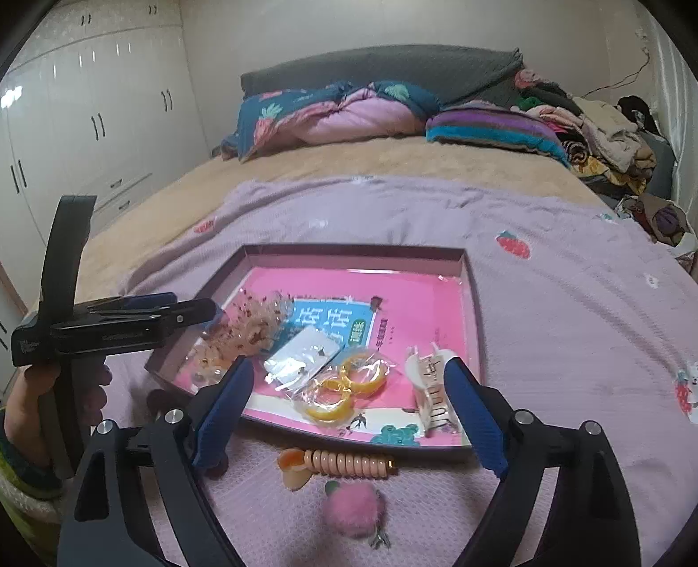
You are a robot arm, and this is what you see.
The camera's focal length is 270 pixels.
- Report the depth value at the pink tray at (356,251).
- 33.6 centimeters
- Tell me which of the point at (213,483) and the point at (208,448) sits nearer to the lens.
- The point at (208,448)
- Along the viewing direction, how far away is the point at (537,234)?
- 36.1 centimeters
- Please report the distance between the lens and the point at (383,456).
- 15.6 centimeters
